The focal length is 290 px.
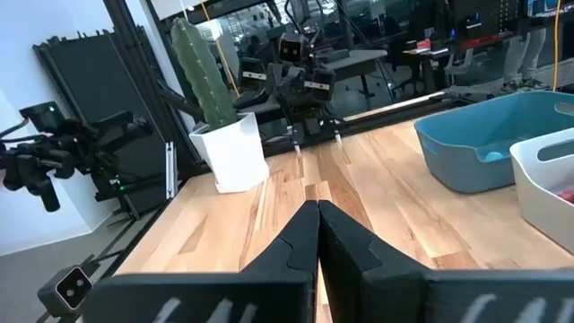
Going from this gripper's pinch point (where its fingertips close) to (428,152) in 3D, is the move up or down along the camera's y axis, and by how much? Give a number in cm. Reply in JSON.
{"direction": "up", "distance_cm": 3.1}

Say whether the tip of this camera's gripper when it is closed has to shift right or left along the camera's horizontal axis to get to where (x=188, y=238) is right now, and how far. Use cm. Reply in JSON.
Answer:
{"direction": "left", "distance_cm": 18.7}

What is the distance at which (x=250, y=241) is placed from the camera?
0.433m

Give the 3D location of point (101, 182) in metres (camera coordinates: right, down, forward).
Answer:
(-0.530, 0.058, 0.799)

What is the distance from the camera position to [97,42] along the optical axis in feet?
8.994

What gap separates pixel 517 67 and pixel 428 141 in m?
3.404

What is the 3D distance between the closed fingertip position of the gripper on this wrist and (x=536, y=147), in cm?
33.6

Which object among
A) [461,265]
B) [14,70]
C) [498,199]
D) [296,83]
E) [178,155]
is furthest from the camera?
[14,70]

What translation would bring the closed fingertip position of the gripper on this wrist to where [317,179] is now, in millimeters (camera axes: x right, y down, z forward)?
(38, 17, 454)

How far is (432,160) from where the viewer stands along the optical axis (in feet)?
1.406

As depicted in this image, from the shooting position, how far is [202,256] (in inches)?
17.03

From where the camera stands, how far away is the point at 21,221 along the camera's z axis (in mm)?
2580

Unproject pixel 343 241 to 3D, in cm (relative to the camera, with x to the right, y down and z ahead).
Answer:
(1.2, 2.0, 7.1)

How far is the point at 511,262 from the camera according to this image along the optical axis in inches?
10.98

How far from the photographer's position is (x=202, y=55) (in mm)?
570

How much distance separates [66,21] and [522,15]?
3.950 m

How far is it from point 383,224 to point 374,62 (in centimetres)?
83.3

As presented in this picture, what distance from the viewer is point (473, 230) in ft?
1.087

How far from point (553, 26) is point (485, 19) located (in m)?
0.513

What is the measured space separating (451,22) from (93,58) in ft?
10.224

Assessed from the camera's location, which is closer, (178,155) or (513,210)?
(513,210)

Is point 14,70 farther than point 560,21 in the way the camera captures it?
Yes

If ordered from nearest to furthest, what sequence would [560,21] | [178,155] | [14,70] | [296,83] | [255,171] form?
[296,83] < [255,171] < [178,155] < [560,21] < [14,70]

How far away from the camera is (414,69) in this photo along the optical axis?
3621 mm

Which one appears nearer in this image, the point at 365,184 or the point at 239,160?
the point at 365,184

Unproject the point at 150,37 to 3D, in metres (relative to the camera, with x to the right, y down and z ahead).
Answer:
(-1.570, -1.369, 3.173)

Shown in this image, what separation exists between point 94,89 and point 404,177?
3.066 m
